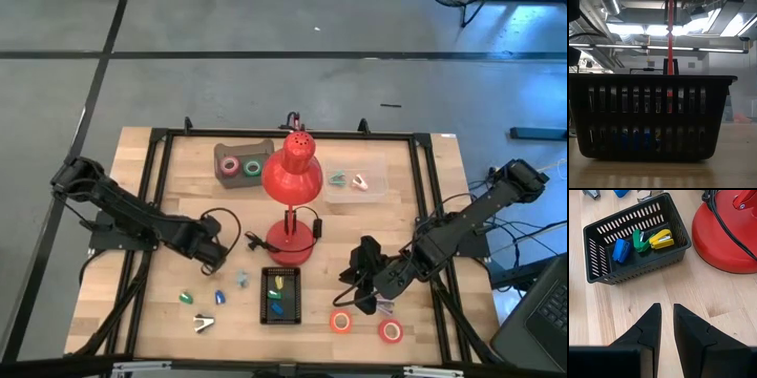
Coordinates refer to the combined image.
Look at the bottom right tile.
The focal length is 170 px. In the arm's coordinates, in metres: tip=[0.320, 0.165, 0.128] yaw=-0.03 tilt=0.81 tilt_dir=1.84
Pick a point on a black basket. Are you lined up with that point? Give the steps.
Black basket: at (597, 266)
Going straight down, the gripper lands at: (691, 335)
Offset right in the image ≈ -0.132 m
Offset up in the image ≈ 0.104 m
Image right, in the arm's axes = (cos(yaw), sin(yaw)) = (cos(-0.03), sin(-0.03)) = (1.000, -0.030)
Image up, in the arm's axes = (-sin(yaw), cos(yaw)) = (0.030, 1.000)
Move = offset right × image right + offset up × image up = -0.132 × (1.000, -0.030) + 0.104 × (0.030, 1.000) = (-0.129, 0.108) m
Goal = tip + move = (0.320, 0.165) + (-0.129, 0.108) = (0.191, 0.273) m
Length of the move = √((-0.129)² + 0.108²) = 0.168 m
Lined up (within 0.02 m)? 0.168 ≥ 0.02, so no
